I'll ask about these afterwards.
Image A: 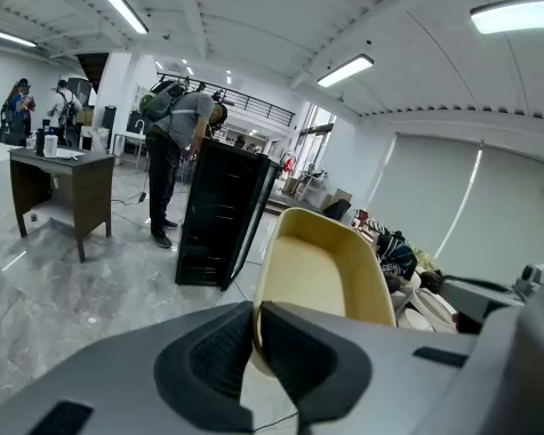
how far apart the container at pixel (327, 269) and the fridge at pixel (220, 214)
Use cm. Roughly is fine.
102 centimetres.
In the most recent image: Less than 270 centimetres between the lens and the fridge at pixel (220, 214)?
Yes.
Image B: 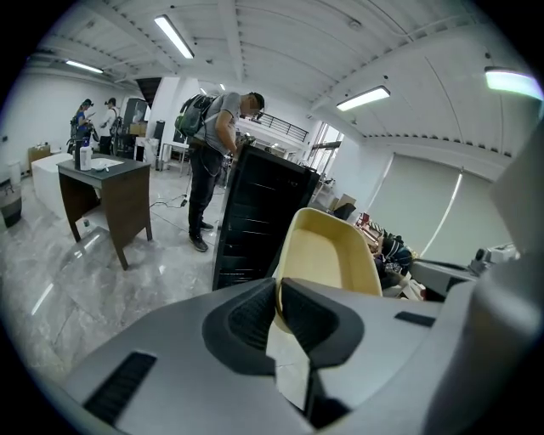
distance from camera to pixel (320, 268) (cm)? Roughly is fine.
16 centimetres.
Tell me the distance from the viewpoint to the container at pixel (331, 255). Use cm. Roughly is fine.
18 centimetres.
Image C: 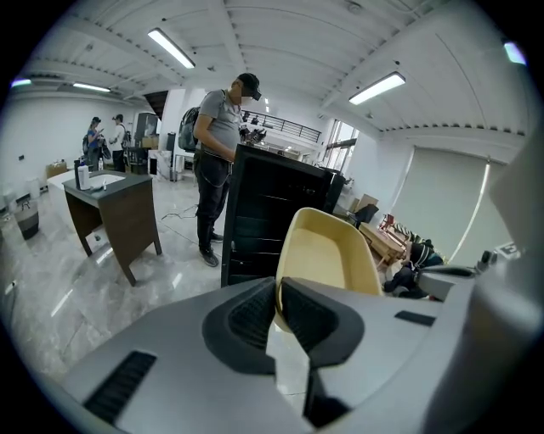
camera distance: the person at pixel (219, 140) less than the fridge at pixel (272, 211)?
No.
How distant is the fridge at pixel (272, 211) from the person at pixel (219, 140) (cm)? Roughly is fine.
71 centimetres.
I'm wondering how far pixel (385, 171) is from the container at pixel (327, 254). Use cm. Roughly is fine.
389 centimetres.
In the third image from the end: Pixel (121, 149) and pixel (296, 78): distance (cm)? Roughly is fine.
408 centimetres.
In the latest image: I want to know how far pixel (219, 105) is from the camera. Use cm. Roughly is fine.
73 centimetres.
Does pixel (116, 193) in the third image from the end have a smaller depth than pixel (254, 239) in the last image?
No.
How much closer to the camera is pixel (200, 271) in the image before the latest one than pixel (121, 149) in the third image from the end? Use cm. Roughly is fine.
193 centimetres.
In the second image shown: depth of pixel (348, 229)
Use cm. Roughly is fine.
18 centimetres.
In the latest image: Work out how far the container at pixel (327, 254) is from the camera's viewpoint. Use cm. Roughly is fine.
17 centimetres.
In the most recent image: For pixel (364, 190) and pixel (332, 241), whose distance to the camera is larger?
Pixel (364, 190).
